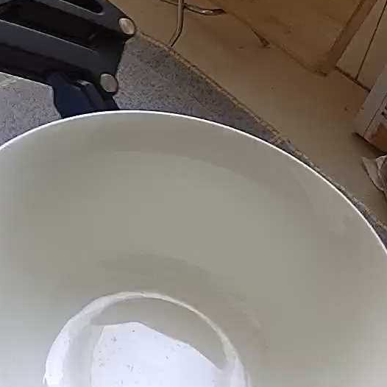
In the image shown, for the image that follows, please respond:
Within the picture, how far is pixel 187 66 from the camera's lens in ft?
1.29

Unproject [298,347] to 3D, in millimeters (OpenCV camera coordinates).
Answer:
(26, 37, 130)

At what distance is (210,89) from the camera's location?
0.38m

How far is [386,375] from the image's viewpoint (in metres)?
0.10

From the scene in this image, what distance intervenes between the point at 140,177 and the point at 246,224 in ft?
0.10

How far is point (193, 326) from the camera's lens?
0.471ft

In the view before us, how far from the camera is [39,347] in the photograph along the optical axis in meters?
0.13

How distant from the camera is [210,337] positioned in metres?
0.14

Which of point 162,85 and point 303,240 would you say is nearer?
point 303,240

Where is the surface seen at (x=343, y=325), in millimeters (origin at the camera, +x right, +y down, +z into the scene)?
(35, 29, 120)

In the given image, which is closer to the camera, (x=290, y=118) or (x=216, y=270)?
(x=216, y=270)

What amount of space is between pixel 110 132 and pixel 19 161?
25 mm

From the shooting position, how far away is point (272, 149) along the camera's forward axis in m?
0.14

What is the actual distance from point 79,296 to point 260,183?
0.06m

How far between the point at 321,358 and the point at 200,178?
5.7 cm

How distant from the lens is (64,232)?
0.460 ft

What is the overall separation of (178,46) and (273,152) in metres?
0.29

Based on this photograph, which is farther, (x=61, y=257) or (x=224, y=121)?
(x=224, y=121)

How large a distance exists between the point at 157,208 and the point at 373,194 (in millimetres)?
219

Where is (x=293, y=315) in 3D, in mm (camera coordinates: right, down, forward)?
(25, 30, 135)

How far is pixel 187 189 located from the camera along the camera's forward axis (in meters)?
0.15
